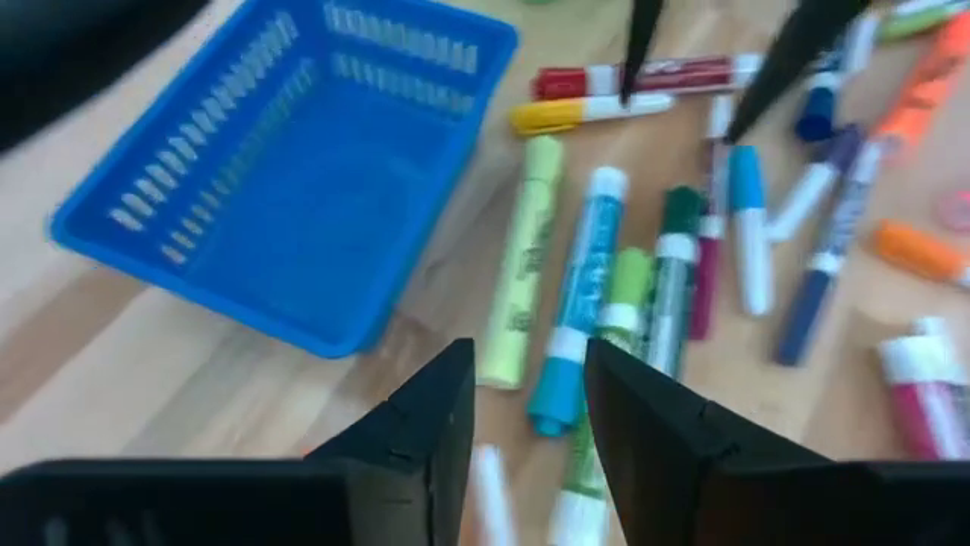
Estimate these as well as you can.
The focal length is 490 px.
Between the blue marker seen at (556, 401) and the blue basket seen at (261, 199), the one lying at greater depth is the blue basket.
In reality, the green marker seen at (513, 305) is 1.6 cm wide.
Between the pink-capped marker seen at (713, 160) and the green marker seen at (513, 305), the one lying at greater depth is the pink-capped marker.
